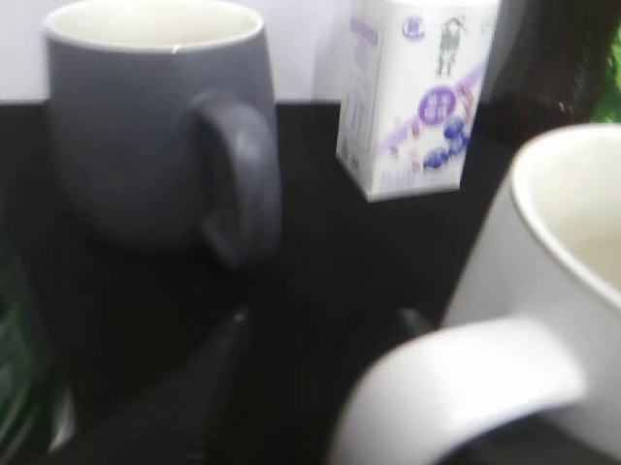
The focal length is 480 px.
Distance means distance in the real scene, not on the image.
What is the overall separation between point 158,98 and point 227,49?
0.03 meters

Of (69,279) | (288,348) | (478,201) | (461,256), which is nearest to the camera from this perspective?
(288,348)

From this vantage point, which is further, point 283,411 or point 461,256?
point 461,256

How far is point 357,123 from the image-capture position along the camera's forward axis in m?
0.24

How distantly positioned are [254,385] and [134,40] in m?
0.15

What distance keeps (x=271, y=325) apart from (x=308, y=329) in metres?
0.01

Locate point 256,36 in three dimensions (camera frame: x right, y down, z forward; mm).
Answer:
(-19, -65, 173)

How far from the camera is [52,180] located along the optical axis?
231 millimetres

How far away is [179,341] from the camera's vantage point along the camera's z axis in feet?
0.51

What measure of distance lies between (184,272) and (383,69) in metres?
0.12

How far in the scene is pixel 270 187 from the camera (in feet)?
0.48

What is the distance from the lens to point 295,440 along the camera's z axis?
5.14 inches

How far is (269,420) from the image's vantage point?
0.442ft

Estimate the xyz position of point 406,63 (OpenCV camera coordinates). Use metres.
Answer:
(0.041, -0.066, 0.205)

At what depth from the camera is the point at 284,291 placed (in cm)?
17.8

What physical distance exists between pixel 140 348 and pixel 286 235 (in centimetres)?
7.7

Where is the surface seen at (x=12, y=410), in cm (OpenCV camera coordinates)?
(-5.7, 3.7, 9.1)

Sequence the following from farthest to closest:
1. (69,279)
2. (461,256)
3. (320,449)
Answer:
(461,256) → (69,279) → (320,449)

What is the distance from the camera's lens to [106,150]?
0.17m

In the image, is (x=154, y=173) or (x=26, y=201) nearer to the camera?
(x=154, y=173)

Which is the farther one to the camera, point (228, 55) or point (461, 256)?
point (461, 256)

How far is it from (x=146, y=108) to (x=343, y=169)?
4.99 inches

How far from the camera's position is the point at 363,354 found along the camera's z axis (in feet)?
0.51
